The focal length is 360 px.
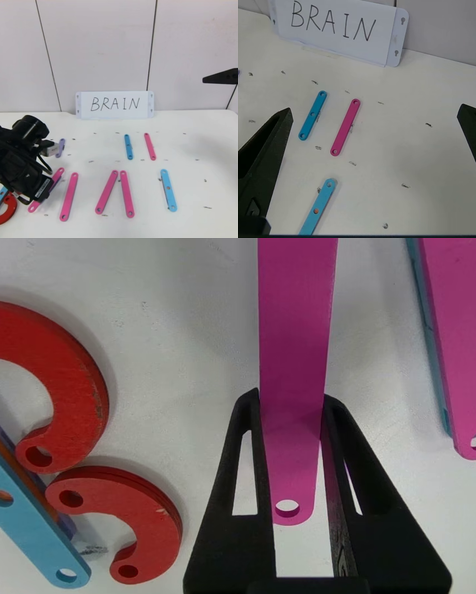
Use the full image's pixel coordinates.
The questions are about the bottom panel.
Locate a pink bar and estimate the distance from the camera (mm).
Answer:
[294,332], 100 mm

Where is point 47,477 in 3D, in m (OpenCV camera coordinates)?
(-0.082, 0.027, 0.160)

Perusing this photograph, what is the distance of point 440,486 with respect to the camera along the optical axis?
6.32 inches

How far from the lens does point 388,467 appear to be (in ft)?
0.51

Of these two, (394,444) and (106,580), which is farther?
(106,580)

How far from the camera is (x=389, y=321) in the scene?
12.5cm

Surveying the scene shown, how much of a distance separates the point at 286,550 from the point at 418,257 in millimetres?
143

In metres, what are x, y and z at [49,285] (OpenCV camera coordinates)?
(-0.062, -0.043, 0.122)

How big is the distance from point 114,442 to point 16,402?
0.04 m

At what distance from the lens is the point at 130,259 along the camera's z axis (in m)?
0.12

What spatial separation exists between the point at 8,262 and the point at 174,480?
9.9 cm

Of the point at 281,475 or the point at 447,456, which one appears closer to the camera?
the point at 281,475

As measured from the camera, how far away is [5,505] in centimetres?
15.4

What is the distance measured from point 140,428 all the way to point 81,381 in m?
0.03

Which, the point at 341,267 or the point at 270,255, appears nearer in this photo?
the point at 270,255

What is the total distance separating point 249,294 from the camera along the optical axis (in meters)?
0.12

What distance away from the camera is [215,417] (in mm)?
145

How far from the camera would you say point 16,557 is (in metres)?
0.18
